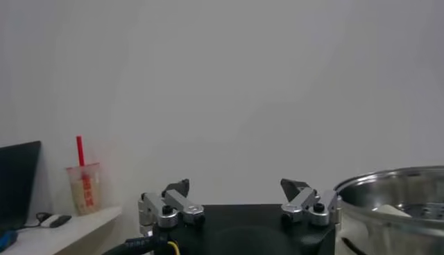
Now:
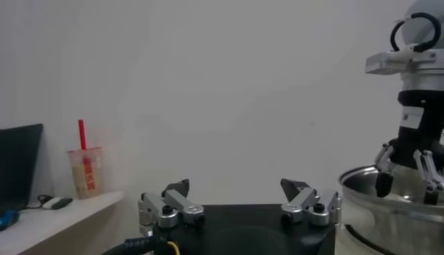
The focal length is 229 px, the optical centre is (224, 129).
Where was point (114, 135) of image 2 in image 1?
[112, 150]
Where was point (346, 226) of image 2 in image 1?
[342, 238]
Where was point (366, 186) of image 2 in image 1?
[361, 196]
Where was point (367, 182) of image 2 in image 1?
[362, 192]
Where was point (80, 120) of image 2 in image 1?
[78, 137]
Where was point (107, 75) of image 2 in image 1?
[104, 92]
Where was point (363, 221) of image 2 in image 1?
[358, 233]
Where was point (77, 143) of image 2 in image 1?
[75, 160]
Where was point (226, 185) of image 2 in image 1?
[224, 197]
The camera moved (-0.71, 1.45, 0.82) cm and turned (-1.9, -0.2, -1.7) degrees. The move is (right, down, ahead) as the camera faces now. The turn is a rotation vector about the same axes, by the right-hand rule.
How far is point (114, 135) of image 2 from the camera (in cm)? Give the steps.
In image 1: (112, 150)
Lens distortion: small
Without the rotation = (112, 150) rotated by (1.9, 0.2, 1.7) degrees = (113, 139)
Parallax in y = 139 − 135 = 4 px, too small to triangulate
Depth ≈ 70.4 cm
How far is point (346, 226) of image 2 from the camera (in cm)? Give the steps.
In image 1: (342, 238)
Lens distortion: small
Without the rotation = (342, 238) rotated by (1.9, 0.2, 1.7) degrees = (338, 232)
Parallax in x = 338 − 346 = -8 px, too small to triangulate
Depth ≈ 35.9 cm
